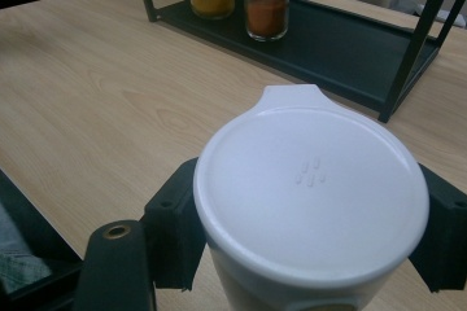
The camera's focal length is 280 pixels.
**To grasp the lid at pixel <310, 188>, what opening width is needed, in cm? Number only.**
6.0

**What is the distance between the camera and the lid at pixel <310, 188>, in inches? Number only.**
2.9

